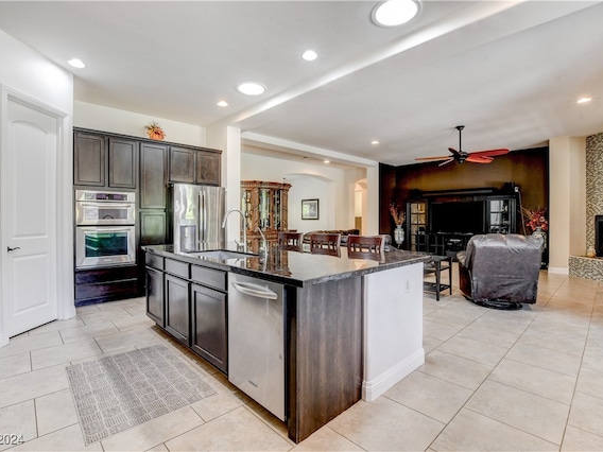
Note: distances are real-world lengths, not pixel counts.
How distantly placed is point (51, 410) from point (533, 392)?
10.2 feet

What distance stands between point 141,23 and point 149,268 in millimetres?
2234

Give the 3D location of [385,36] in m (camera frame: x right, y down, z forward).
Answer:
(0.75, -1.69, 2.81)

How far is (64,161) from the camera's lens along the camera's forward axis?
3592 millimetres

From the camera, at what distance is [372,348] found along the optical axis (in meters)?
2.06

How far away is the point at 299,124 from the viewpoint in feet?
17.8

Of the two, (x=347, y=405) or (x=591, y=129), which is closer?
(x=347, y=405)

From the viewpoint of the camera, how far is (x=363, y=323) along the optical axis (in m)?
2.04

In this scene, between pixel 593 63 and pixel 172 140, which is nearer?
pixel 593 63

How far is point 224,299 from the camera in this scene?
2.13 m

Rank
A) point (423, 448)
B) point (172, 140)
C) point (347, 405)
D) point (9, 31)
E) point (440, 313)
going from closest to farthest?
point (423, 448)
point (347, 405)
point (9, 31)
point (440, 313)
point (172, 140)

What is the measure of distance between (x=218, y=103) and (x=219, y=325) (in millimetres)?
3433

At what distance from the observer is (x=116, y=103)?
4.60 meters

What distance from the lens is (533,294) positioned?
393 cm

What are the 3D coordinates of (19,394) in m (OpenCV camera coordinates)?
(-1.88, 1.12, 2.12)

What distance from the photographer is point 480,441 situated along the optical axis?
166 centimetres

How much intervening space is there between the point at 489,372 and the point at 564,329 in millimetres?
1622

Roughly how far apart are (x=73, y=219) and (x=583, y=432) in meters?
5.09

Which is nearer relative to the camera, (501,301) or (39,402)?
(39,402)

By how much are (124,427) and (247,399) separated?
70 centimetres

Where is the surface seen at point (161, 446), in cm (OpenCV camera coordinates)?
(-72, 114, 164)

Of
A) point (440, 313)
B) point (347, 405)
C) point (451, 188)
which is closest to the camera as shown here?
point (347, 405)

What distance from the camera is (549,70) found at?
3.43m
